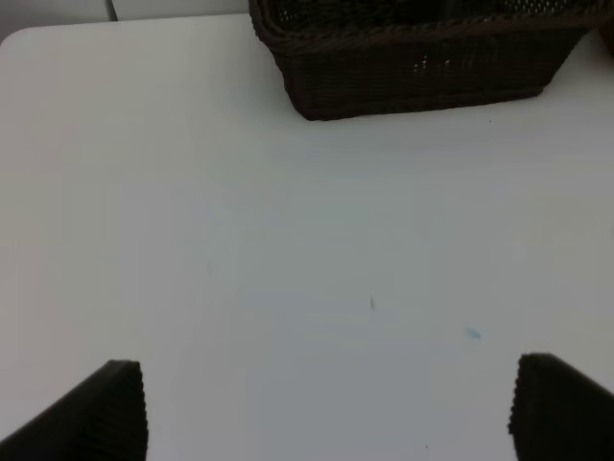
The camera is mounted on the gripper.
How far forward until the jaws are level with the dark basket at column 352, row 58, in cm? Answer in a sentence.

The along-axis distance from the fingertips to the dark basket at column 352, row 58 works out to 38.3 cm.

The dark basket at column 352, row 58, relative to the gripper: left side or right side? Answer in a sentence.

To reach the dark basket at column 352, row 58, the hand has to go right.

